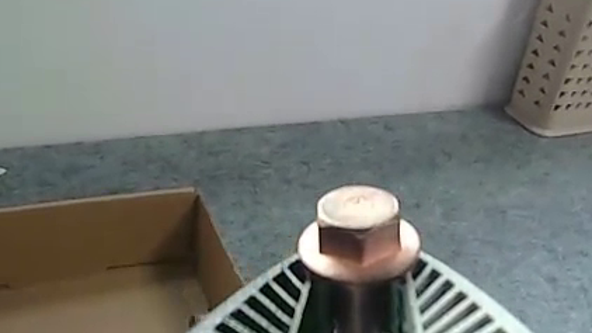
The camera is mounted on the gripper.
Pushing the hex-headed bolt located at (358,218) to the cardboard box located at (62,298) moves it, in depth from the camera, farther
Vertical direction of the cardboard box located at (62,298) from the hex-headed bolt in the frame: down
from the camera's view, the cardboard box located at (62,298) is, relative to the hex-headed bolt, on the left.
